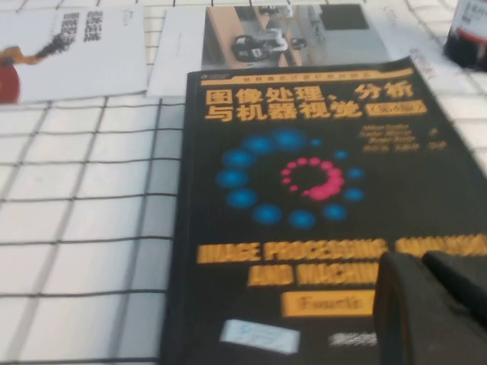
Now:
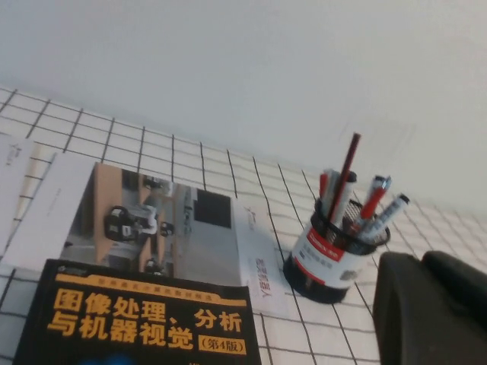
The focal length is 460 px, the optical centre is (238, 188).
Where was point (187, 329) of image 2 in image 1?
[351, 101]
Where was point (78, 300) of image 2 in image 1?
[229, 96]
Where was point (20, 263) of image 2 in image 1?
[165, 92]
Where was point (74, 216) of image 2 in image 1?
[201, 50]
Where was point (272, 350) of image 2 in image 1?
[455, 119]
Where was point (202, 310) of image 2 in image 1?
[362, 85]
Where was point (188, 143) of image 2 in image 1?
out of view
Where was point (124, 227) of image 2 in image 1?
[253, 50]
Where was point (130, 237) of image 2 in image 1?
[262, 57]
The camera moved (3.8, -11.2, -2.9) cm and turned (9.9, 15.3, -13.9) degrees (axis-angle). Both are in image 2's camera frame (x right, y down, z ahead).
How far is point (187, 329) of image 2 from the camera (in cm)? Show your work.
In image 1: (351, 101)
Lens distortion: small
With the camera's turn undone = (351, 101) rotated by (-9.9, -15.3, 13.9) degrees = (233, 196)
Shift in y = 196 - 329 = -133 px
Pixels from centre = 196 - 188 = 8 px
Depth = (focal length * move down - pixels from centre * move ahead) / shift = (460 * (-11.2) - 8 * (-2.9)) / (-133) = (-5152 - (-23.2)) / (-133) = -5128.8 / (-133) = 38.6 cm
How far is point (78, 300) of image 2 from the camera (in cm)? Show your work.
In image 1: (229, 96)
Lens distortion: small
With the camera's turn undone = (229, 96) rotated by (-9.9, -15.3, 13.9) degrees = (118, 160)
Shift in y = 160 - 300 = -140 px
Pixels from centre = 160 - 188 = -28 px
Depth = (focal length * move down - pixels from centre * move ahead) / shift = (460 * (-11.2) - (-28) * (-2.9)) / (-140) = (-5152 - 81.2) / (-140) = -5233.2 / (-140) = 37.4 cm
